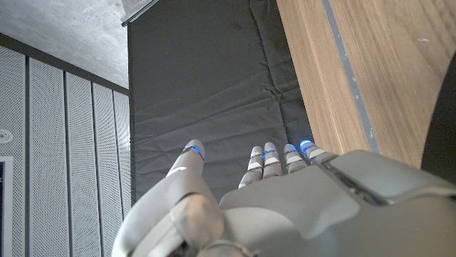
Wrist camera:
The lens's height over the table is 13.1 centimeters.
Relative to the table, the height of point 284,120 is 5.6 centimeters.
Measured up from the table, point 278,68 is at 3.1 centimeters.
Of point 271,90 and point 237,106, point 237,106 is higher.
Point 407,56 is 0.0 centimeters above the table.
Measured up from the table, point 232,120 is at 25.1 centimeters.
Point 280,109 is 5.9 centimeters above the table.
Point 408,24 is 0.0 centimeters above the table.
